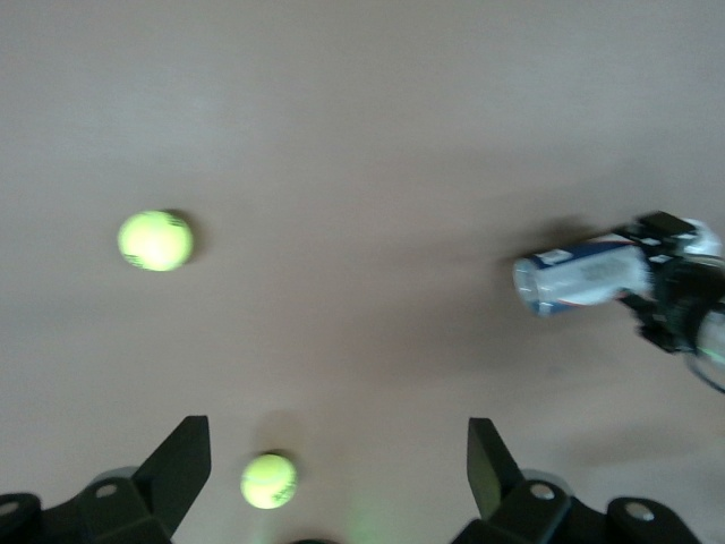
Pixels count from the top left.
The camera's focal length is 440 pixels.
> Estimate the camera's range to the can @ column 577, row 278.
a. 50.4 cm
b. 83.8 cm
a
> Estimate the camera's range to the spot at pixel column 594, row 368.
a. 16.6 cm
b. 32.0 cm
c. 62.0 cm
c
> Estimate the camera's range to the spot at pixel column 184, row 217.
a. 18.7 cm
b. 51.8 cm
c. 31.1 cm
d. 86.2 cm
b
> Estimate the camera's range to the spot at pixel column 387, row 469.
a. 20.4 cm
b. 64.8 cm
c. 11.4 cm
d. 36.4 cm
b
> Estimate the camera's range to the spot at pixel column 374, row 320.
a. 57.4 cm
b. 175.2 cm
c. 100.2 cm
a
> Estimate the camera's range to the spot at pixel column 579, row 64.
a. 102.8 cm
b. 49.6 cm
b
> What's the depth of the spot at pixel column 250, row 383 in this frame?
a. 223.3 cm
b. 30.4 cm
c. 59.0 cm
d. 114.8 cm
c
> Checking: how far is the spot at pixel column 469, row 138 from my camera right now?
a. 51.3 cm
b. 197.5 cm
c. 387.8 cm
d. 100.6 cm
a
